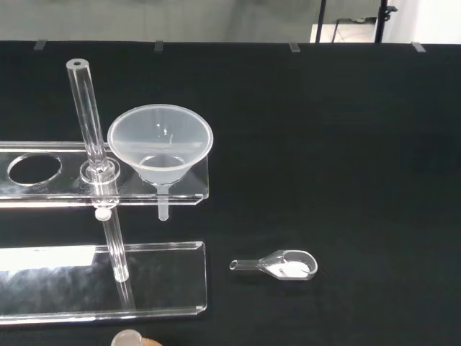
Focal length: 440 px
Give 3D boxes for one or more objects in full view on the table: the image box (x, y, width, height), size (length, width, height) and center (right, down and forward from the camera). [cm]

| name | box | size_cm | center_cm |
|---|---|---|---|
| clear glass scoop | [230, 250, 88, 30] | [10.2, 3.1, 2.2] | [5.3, 11.4, 53.2] |

